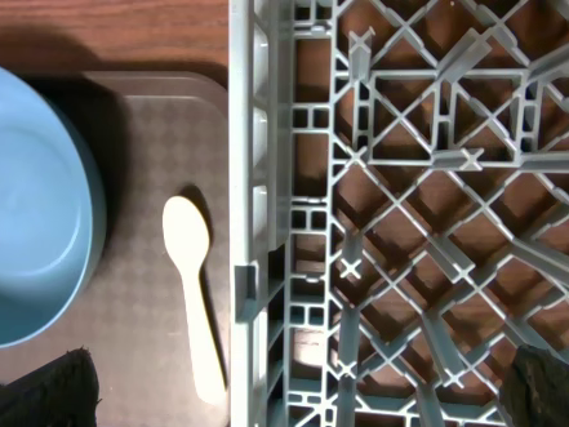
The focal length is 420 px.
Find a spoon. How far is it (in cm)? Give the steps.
Position in the image: (185, 225)
Endpoints: (178, 197), (220, 400)
Size in the image = sqrt((220 - 178)^2 + (400 - 197)^2) = 207 px
Real size ≈ 15.9 cm
Depth = focal length * real size / size in the image = 420 * 15.9 / 207 = 32.3 cm
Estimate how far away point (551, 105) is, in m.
0.253
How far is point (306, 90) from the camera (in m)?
0.279
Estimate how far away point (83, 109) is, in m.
0.311
